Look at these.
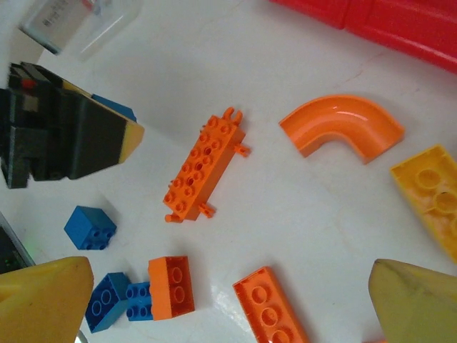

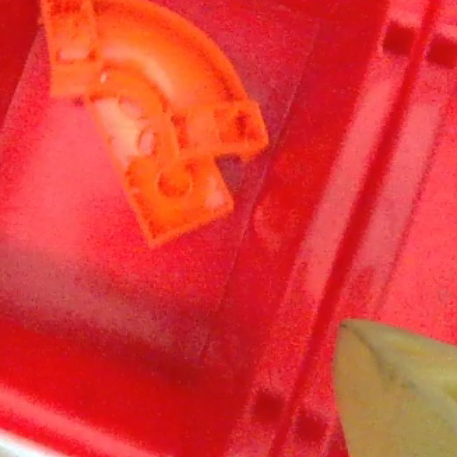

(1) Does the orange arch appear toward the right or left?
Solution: Left
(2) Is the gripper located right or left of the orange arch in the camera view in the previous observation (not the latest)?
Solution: Left
